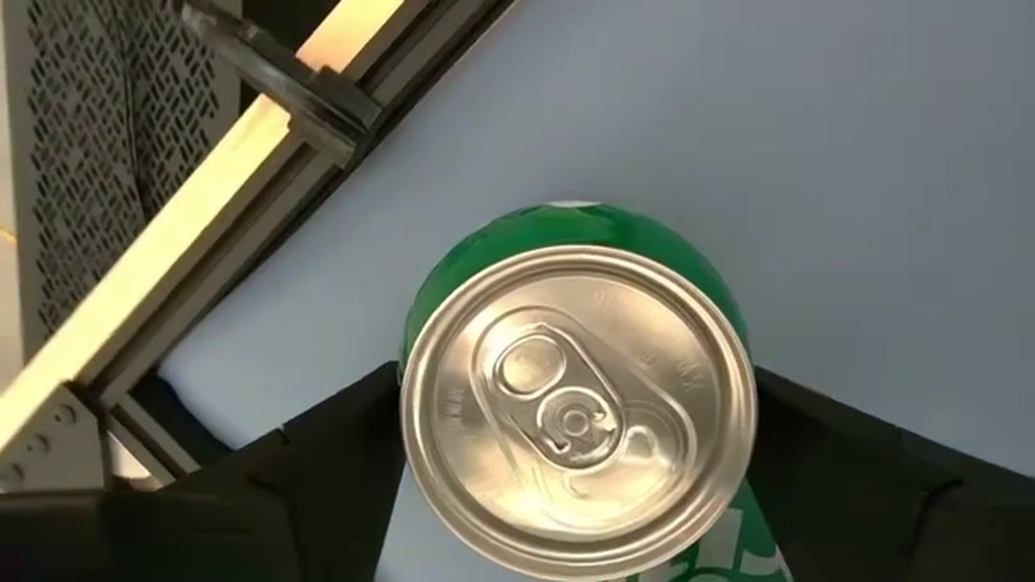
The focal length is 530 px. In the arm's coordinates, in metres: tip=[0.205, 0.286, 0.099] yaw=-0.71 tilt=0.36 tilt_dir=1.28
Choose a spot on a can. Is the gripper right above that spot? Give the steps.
Can: at (578, 435)
Spot straight below the gripper: (571, 388)
Gap right in the picture ≈ 0.003 m
Gap up in the picture ≈ -0.003 m
Picture right, in the arm's axes = (cos(yaw), sin(yaw)) = (cos(-0.71), sin(-0.71)) = (0.758, -0.652)
Picture up, in the arm's axes = (-sin(yaw), cos(yaw)) = (0.652, 0.758)
Move = gap right * picture right + gap up * picture up = 0.003 * (0.758, -0.652) + (-0.003) * (0.652, 0.758) = (0.000, -0.004) m
New position = tip + move = (0.205, 0.286) + (0.000, -0.004) = (0.205, 0.282) m
Length of the move = sqrt(0.000^2 + (-0.004)^2) = 0.004 m
Lined up (within 0.02 m)? 0.004 < 0.02, so yes
